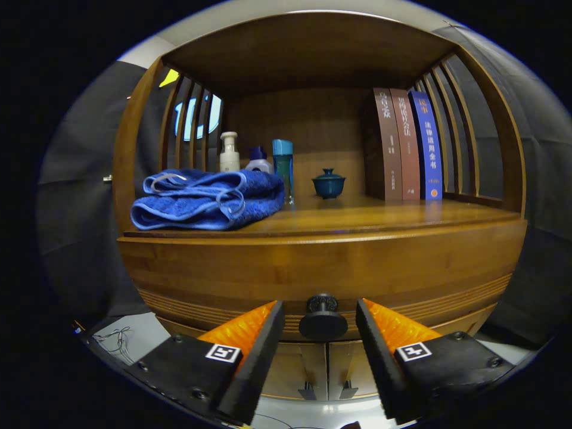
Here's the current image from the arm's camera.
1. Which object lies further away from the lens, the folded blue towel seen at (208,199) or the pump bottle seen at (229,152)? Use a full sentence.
Measured from the camera, the farther of the folded blue towel seen at (208,199) and the pump bottle seen at (229,152) is the pump bottle.
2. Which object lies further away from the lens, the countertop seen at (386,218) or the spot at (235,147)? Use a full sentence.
Measured from the camera, the farther of the countertop seen at (386,218) and the spot at (235,147) is the spot at (235,147).
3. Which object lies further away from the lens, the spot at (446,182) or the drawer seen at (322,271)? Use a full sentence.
Measured from the camera, the farther of the spot at (446,182) and the drawer seen at (322,271) is the spot at (446,182).
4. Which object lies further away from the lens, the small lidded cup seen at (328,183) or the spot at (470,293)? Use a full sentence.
Measured from the camera, the farther of the small lidded cup seen at (328,183) and the spot at (470,293) is the small lidded cup seen at (328,183).
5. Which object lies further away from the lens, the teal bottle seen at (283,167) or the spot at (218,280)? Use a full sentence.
Measured from the camera, the farther of the teal bottle seen at (283,167) and the spot at (218,280) is the teal bottle seen at (283,167).
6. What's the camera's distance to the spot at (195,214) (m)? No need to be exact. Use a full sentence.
In this image, the depth of the spot at (195,214) is roughly 0.18 metres.
